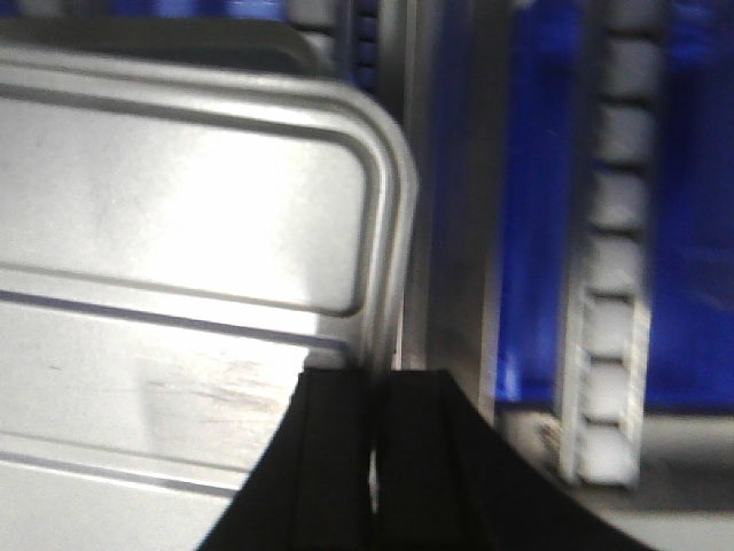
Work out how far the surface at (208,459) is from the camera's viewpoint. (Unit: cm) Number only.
13.3
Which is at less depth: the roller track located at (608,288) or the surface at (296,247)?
surface at (296,247)
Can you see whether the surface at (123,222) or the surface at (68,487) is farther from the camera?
surface at (68,487)
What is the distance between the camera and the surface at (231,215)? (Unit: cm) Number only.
11.7
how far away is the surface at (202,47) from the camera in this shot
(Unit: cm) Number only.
17.9
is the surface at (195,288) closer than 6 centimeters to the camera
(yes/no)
No.
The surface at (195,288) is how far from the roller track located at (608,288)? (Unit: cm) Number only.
25.7
